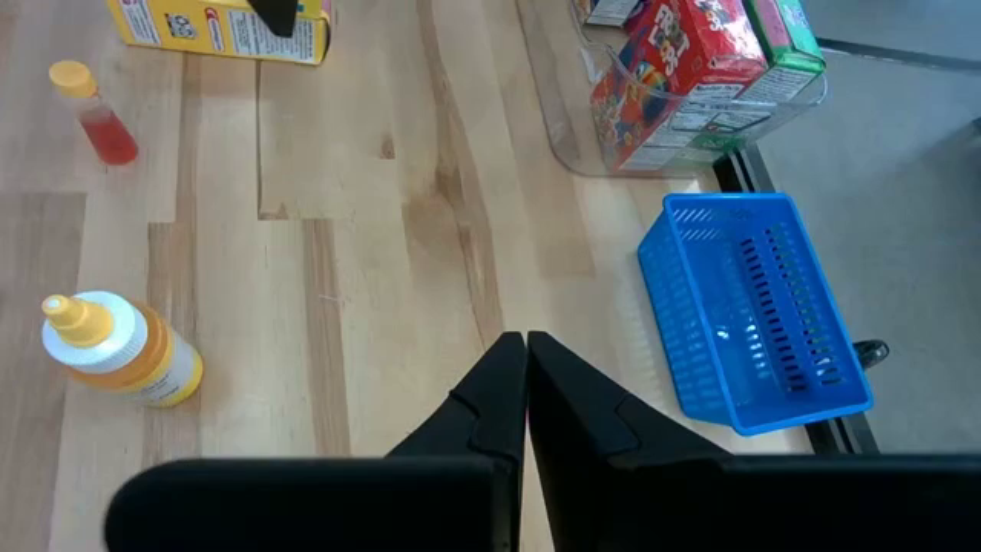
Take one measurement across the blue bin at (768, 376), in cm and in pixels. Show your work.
Actual size ≈ 11.5 cm
Opposite edges: (661, 332), (826, 285)
Size in the image = √((826 - 661)² + (332 - 285)²) = 172 px
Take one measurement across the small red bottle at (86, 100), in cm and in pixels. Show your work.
Actual size ≈ 6.5 cm
Opposite edges: (63, 62), (126, 164)
Size in the image = √((126 - 63)² + (164 - 62)²) = 120 px
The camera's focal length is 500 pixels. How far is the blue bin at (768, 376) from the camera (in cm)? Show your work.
Distance = focal length × actual size / size in the image = 500 × 11.5 / 172 = 33.4 cm
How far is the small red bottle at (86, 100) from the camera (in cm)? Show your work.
Distance = focal length × actual size / size in the image = 500 × 6.5 / 120 = 27.1 cm
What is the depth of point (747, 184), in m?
0.41
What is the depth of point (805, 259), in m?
0.35
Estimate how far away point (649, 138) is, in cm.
33.8
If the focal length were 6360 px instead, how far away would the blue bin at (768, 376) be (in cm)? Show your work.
Distance = focal length × actual size / size in the image = 6360 × 11.5 / 172 = 425.2 cm
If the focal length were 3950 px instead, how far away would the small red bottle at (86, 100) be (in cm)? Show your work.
Distance = focal length × actual size / size in the image = 3950 × 6.5 / 120 = 214.0 cm
